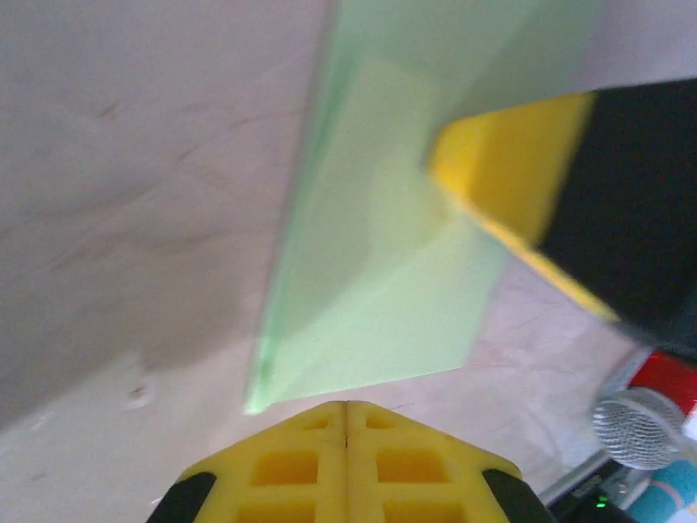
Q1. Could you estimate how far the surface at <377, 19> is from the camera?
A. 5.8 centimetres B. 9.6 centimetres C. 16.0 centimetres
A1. B

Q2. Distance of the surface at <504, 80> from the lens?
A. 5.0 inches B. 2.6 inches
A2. A

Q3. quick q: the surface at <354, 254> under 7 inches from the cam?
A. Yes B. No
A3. A

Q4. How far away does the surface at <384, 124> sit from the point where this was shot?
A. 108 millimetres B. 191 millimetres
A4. A

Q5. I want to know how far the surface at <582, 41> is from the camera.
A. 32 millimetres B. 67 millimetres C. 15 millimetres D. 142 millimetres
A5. D

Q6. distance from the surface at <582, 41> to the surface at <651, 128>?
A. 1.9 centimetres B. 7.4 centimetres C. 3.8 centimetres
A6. B

